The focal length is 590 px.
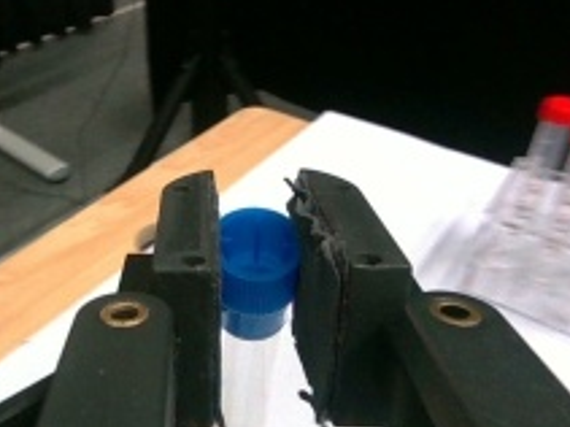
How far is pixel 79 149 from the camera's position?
1.70 meters

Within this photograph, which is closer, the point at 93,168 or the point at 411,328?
the point at 411,328

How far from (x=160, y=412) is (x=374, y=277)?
33 mm

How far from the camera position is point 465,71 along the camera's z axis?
108.0 cm

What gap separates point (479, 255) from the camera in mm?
410

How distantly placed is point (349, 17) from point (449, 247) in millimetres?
859

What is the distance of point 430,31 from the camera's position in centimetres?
109.4

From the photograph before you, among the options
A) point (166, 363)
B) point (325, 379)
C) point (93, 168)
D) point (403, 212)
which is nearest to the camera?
point (166, 363)

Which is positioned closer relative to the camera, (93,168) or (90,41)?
(93,168)

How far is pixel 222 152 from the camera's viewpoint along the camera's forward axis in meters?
0.59

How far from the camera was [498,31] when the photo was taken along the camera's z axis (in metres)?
1.01

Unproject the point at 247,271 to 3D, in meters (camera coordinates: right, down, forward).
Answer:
(-0.006, 0.009, 0.093)

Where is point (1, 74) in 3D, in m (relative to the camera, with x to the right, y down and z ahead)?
(-1.075, -0.530, 2.092)

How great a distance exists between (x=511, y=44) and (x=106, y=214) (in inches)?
30.34

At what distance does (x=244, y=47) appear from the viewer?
1504 mm

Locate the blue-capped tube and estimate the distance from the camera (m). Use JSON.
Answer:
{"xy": [249, 325], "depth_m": 0.095}

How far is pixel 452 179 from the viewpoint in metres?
0.55

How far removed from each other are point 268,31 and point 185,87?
27.7 centimetres
